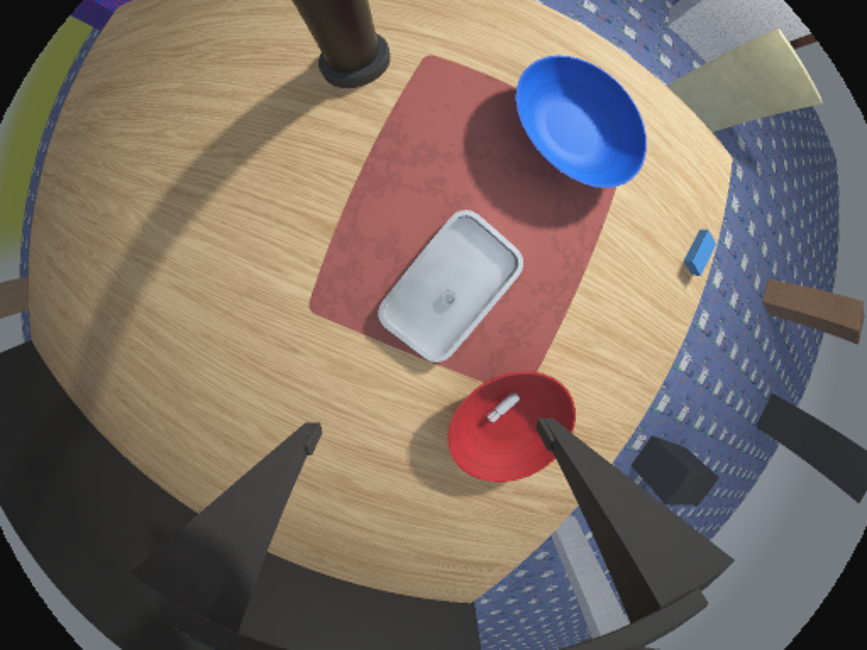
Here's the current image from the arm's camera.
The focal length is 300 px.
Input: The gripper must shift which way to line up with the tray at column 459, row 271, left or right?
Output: right
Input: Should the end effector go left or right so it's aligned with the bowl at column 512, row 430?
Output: right
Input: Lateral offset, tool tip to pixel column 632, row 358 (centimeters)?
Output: 29.9 centimeters to the right
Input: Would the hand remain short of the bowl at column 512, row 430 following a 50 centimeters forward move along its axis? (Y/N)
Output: N
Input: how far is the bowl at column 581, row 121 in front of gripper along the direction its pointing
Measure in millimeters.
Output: about 247 millimeters
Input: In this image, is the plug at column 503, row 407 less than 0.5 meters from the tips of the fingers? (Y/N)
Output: Y
